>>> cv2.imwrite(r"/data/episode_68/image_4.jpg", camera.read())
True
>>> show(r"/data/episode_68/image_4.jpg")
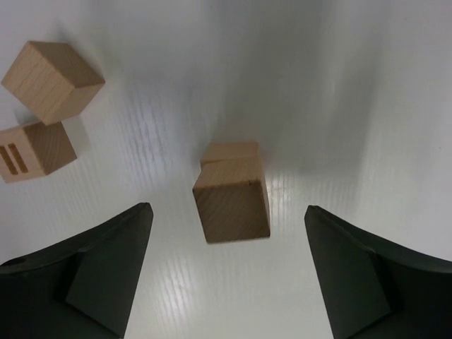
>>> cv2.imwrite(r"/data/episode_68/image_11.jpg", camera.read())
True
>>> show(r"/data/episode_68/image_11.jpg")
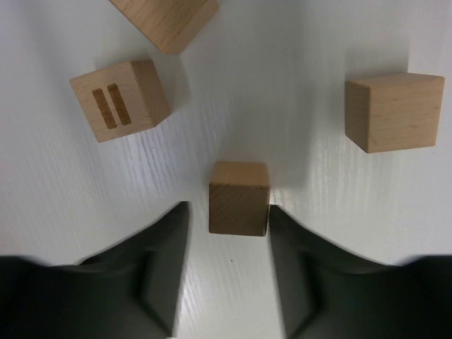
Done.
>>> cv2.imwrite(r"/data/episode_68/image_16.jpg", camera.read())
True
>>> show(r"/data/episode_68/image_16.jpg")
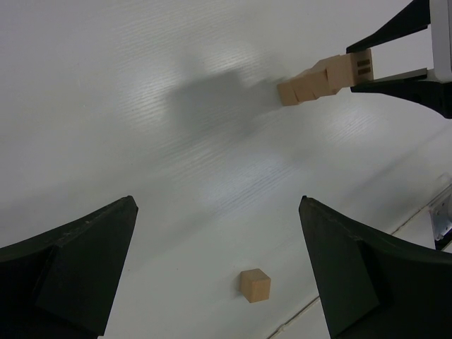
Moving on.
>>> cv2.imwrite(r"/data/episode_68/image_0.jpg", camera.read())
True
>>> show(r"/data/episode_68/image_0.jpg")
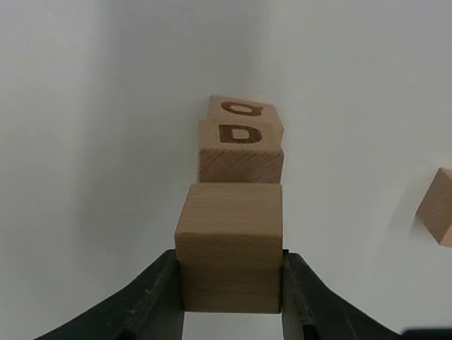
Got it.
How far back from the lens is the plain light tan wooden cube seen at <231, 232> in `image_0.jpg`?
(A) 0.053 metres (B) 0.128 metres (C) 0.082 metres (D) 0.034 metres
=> B
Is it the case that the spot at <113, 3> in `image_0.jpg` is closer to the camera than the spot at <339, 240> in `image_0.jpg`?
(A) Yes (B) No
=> A
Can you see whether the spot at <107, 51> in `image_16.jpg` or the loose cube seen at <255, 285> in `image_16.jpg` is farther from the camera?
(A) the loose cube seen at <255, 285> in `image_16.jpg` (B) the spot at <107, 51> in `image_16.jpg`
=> A
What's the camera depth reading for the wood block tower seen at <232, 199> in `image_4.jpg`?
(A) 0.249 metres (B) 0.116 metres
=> B
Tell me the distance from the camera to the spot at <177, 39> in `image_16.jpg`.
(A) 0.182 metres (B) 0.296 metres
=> B
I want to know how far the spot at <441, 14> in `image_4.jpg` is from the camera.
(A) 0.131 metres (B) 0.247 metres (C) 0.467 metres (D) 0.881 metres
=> A
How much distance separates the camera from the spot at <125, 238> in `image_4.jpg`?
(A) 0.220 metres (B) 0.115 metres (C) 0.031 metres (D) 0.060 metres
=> B
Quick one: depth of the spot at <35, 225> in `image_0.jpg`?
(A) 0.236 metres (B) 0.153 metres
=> A
